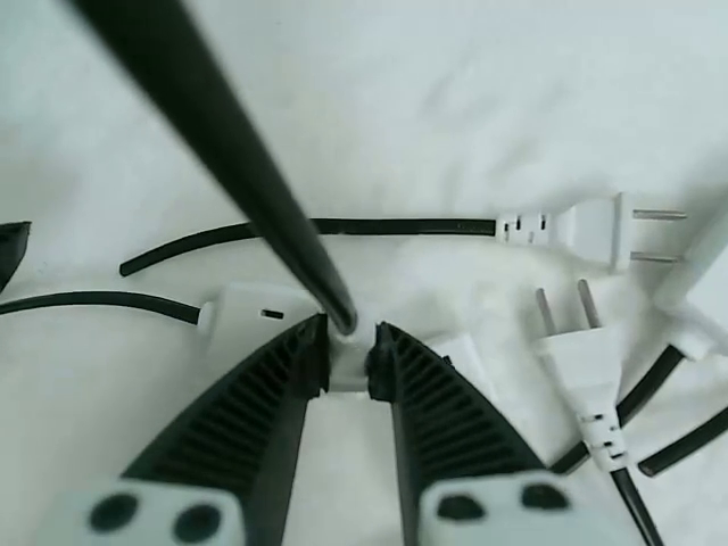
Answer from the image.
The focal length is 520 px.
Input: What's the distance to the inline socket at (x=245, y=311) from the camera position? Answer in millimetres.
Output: 147 mm
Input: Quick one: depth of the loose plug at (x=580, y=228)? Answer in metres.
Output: 0.165 m
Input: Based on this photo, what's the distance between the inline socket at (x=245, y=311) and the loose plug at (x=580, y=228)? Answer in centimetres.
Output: 10.7 cm
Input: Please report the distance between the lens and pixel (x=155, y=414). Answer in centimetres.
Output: 18.0 cm
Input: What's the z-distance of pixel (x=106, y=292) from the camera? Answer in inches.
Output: 7.4 in
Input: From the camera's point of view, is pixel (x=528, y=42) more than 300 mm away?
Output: no
